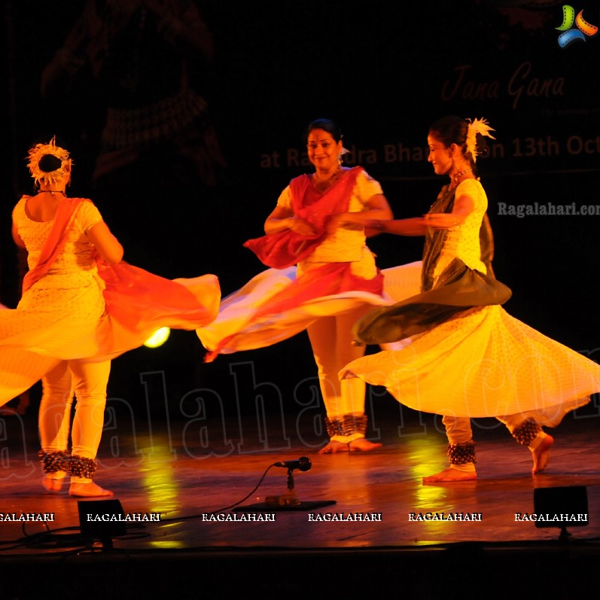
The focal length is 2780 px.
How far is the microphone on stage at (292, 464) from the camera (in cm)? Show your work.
Edges: (273, 465), (312, 464)
Real size: about 14.5 cm
Size in pixels = sqrt((312 - 273)^2 + (465 - 464)^2) = 39 px
Depth = focal length * real size / size in pixels = 2780 * 14.5 / 39 = 1033.6 cm
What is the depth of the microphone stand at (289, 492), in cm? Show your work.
Edges: (287, 468), (287, 506)
Real size: about 14.2 cm
Size in pixels = 506 - 468 = 38 px
Depth = focal length * real size / size in pixels = 2780 * 14.2 / 38 = 1038.8 cm
